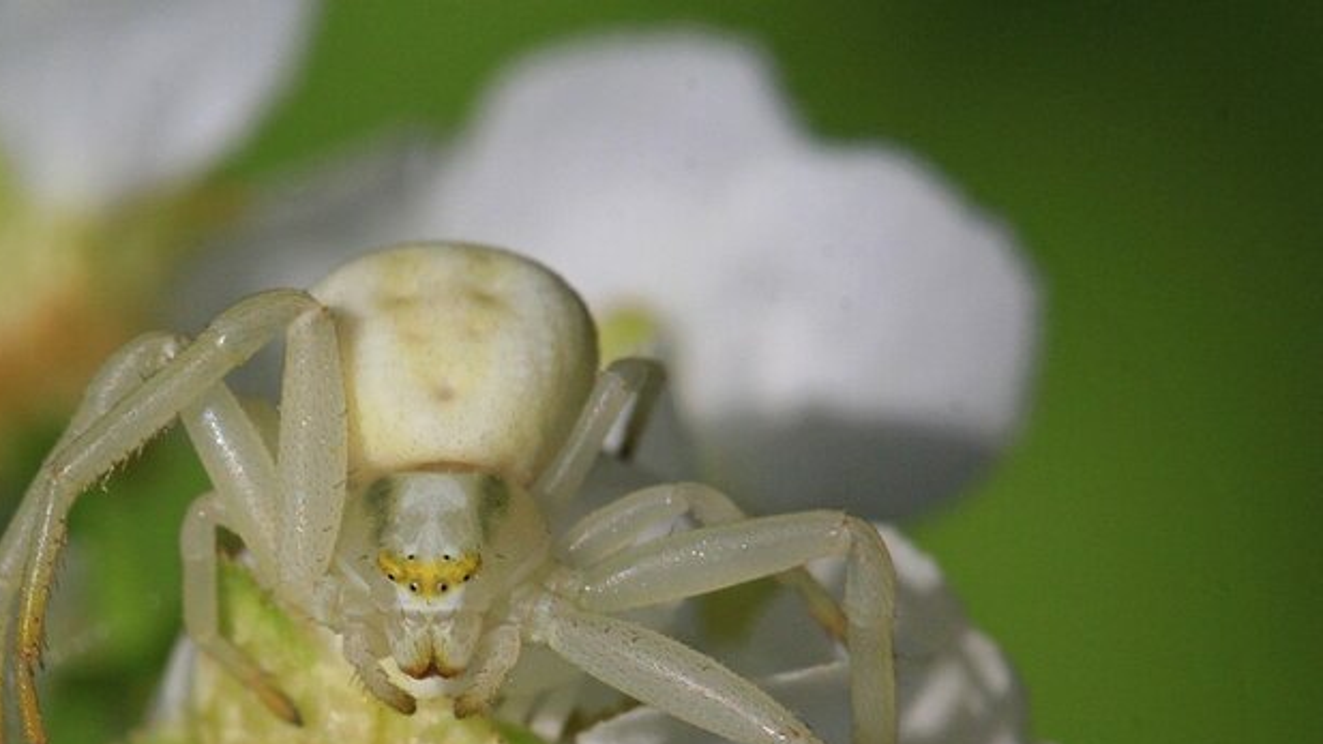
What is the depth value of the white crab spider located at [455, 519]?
Around 3.0 in
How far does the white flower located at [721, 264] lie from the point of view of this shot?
Around 3.6 in
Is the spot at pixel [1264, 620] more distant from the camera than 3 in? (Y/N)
Y
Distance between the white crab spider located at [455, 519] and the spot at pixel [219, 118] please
Around 0.8 in
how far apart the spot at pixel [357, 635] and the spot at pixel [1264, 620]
Around 1.5 in
